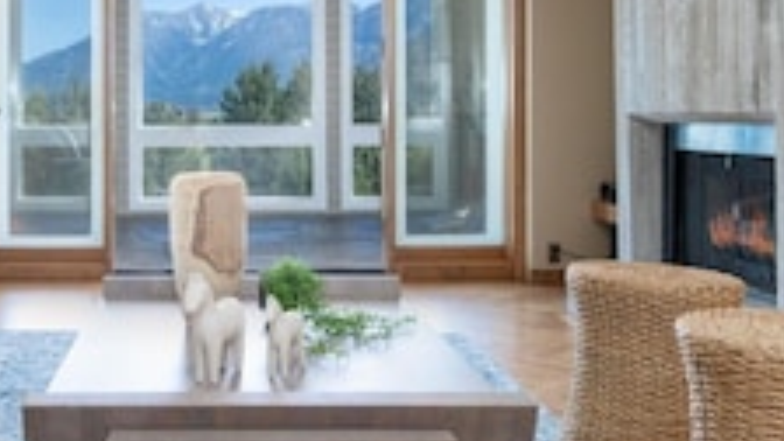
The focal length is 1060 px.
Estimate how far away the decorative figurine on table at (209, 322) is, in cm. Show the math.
Edges: (203, 269), (218, 388)
Real size: about 24.1 cm
Size in pixels = sqrt((218 - 203)^2 + (388 - 269)^2) = 120 px
Depth = focal length * real size / size in pixels = 1060 * 24.1 / 120 = 212.9 cm
